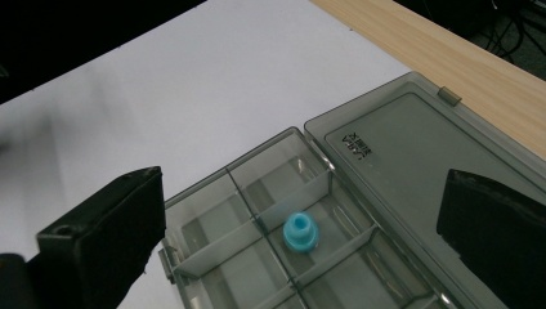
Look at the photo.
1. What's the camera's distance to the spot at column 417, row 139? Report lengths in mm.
Roughly 241 mm from the viewpoint.
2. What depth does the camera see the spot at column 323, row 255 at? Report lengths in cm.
It's roughly 21.0 cm from the lens.
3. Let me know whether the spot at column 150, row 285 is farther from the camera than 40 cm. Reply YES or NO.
NO
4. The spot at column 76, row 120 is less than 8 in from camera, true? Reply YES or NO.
NO
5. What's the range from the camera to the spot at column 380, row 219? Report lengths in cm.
Approximately 18.6 cm.
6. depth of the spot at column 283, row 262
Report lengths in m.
That's 0.210 m.
